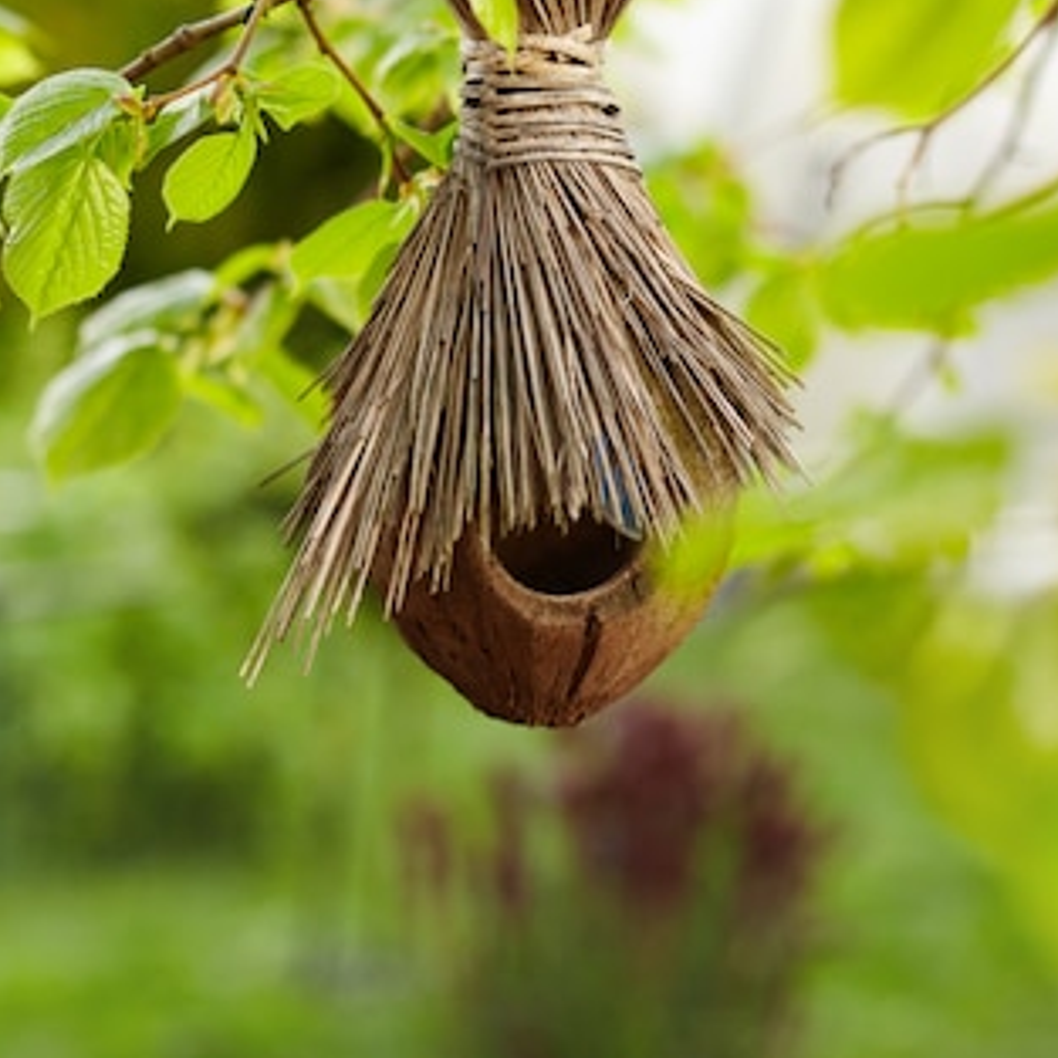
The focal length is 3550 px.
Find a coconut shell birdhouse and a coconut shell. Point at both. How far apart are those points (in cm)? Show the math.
Coconut shell birdhouse: pixel (539, 380), depth ≈ 110.5 cm
Coconut shell: pixel (559, 616), depth ≈ 117.8 cm
Offset across the image ≈ 8.0 cm
Depth offset = 117.8 - 110.5 = 7.3 cm
Total distance = √(offset across the image² + depth offset²) = √(8.0² + 7.3²) = 10.8 cm
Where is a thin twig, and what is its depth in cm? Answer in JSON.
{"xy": [126, 72], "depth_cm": 109.2}
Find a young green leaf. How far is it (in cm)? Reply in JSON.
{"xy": [988, 258], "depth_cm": 68.1}
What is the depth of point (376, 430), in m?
1.129
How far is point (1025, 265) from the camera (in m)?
0.681
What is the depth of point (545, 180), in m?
1.122
